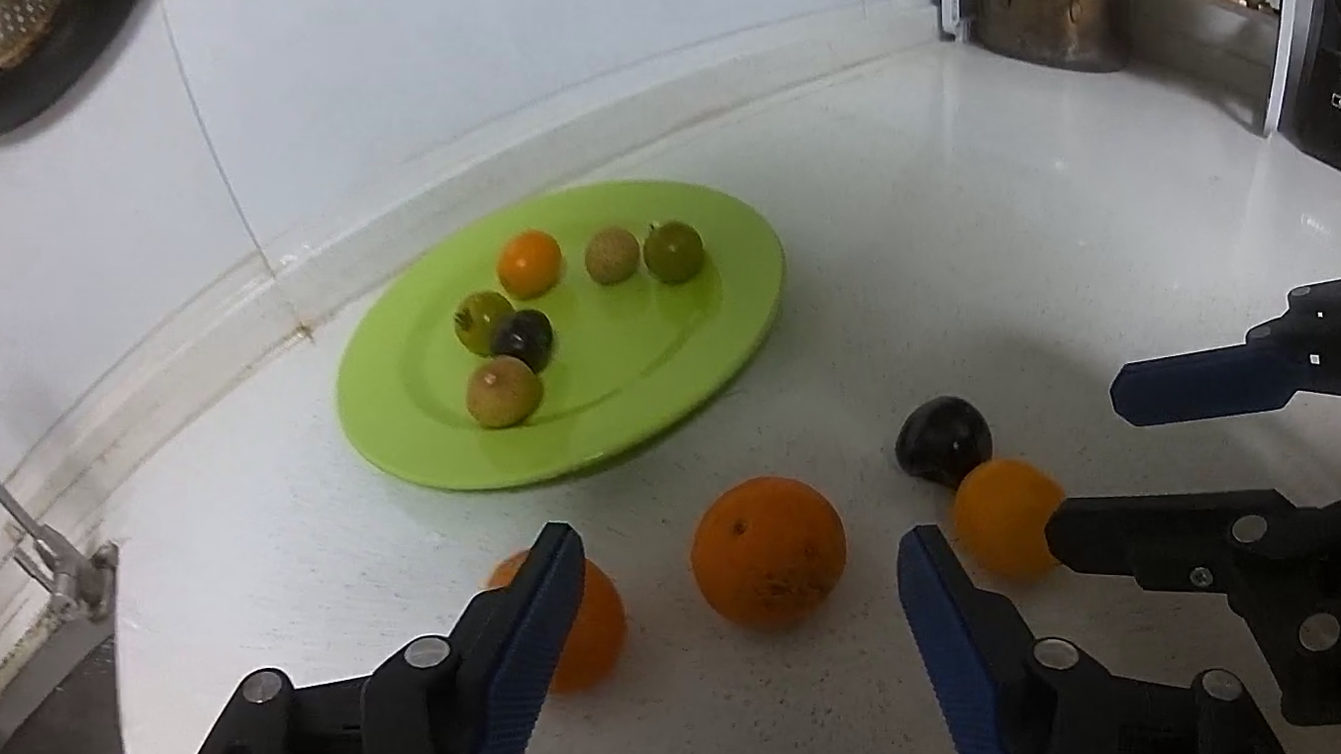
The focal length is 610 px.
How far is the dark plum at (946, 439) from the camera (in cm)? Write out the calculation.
Real span: about 2.9 cm
Opposite edges: (908, 475), (978, 410)
Apparent span = sqrt((978 - 908)^2 + (475 - 410)^2) = 96 px
Depth = focal length * real span / apparent span = 610 * 2.9 / 96 = 18.4 cm
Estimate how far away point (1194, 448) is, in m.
0.176
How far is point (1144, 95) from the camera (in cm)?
46.3
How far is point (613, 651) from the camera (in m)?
0.142
